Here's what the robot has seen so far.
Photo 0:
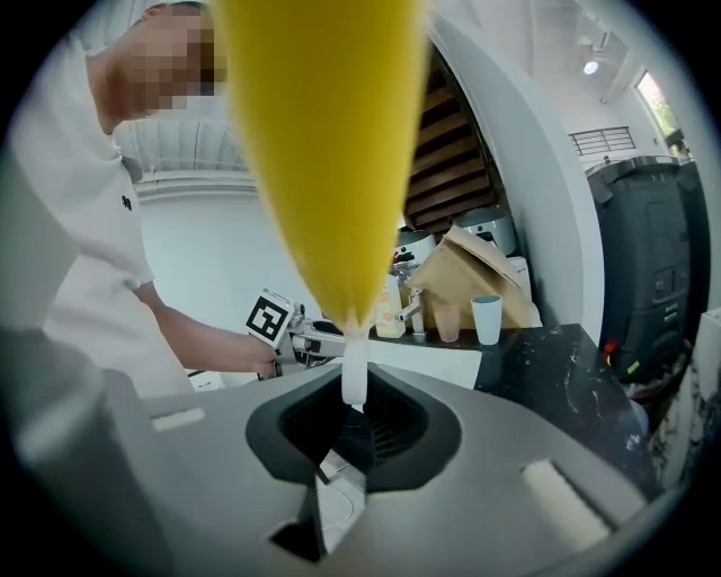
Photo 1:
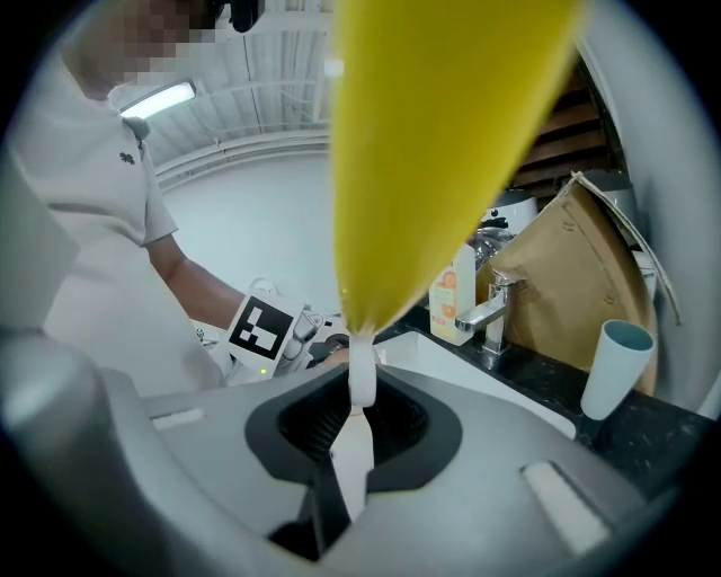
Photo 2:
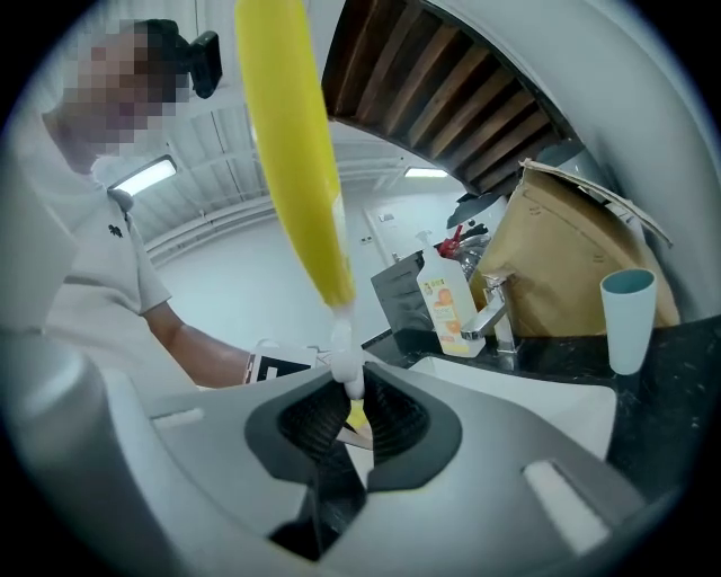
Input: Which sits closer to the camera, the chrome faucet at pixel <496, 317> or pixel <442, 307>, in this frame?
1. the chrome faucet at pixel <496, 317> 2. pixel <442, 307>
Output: 1. the chrome faucet at pixel <496, 317>
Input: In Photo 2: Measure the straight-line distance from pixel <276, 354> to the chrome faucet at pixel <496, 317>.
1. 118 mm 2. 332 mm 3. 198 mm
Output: 2. 332 mm
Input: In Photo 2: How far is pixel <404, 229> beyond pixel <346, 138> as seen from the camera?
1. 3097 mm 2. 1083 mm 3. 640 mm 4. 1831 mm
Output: 2. 1083 mm
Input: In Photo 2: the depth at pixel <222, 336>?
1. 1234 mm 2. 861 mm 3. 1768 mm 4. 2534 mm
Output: 3. 1768 mm
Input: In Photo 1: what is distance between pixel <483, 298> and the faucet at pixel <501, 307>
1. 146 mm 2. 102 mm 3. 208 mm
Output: 2. 102 mm
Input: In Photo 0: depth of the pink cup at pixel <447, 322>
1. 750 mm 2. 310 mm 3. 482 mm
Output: 3. 482 mm
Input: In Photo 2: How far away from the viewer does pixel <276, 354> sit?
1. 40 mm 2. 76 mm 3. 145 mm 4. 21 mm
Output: 3. 145 mm
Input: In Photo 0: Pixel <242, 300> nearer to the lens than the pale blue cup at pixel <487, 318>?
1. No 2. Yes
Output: 1. No
